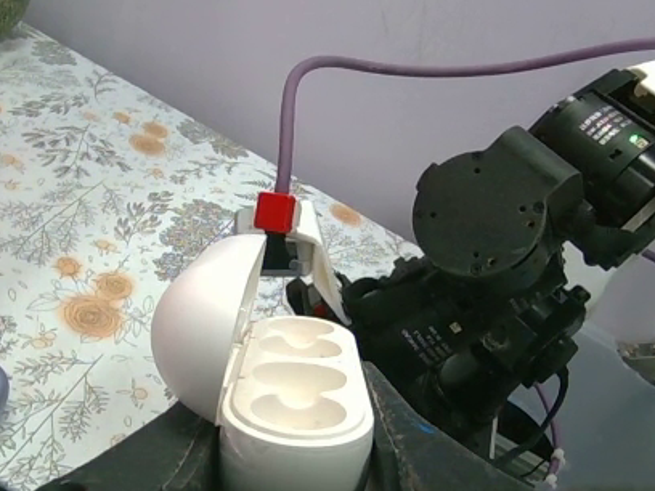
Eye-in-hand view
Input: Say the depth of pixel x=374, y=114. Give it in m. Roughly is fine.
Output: 0.77m
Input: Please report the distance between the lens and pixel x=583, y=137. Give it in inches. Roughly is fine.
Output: 13in
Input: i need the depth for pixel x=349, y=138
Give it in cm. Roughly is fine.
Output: 79cm
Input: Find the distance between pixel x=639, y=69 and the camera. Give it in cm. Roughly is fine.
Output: 36cm
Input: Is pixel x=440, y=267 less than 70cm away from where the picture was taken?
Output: Yes
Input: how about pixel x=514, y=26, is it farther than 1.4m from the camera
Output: No
